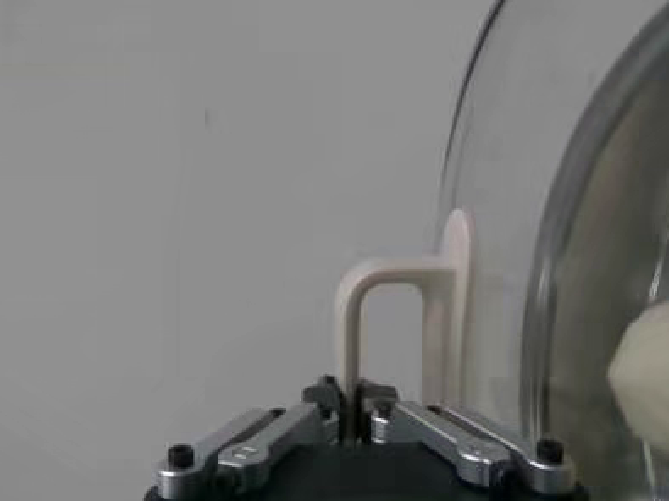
[INFO] 3D distance between pixel (205,220) and pixel (202,337) (cm): 10
[INFO] farther target (pixel (117,462), pixel (663,341)): pixel (117,462)
[INFO] lens-to-pixel (414,200) distance (cm): 48
[INFO] pixel (205,220) range from camera (cm): 49
